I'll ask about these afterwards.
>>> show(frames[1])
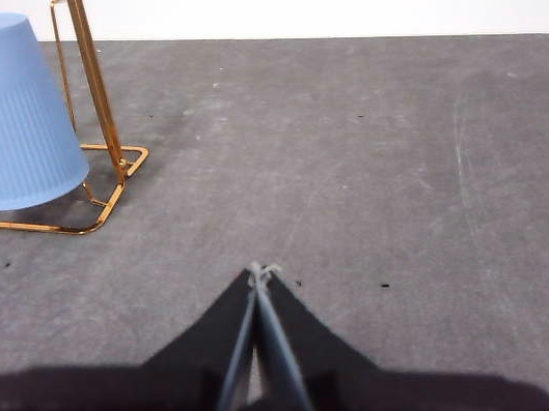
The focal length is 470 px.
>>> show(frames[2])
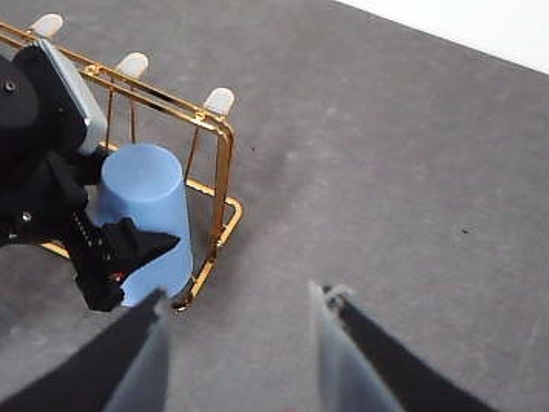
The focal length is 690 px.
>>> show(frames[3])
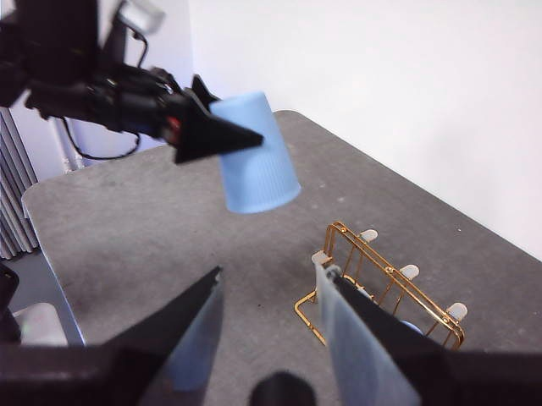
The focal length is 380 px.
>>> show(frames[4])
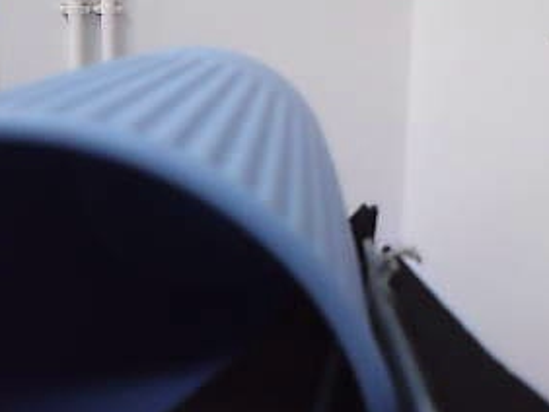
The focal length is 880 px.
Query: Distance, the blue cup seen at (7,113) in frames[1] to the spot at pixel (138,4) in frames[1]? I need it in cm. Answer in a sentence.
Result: I get 51.5 cm.
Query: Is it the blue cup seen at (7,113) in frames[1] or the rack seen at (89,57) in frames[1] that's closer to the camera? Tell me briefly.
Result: The blue cup.
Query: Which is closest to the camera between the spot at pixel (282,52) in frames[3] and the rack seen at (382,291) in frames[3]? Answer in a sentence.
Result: It looks like the rack seen at (382,291) in frames[3] is nearer.
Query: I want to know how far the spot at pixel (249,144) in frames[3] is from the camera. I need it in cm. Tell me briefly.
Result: Roughly 38.0 cm.
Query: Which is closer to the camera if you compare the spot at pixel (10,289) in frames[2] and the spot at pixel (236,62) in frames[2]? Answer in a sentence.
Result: Pretty sure it's the spot at pixel (10,289) in frames[2].
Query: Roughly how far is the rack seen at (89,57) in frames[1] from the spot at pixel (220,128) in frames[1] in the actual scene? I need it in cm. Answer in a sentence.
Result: It comes to 17.0 cm.
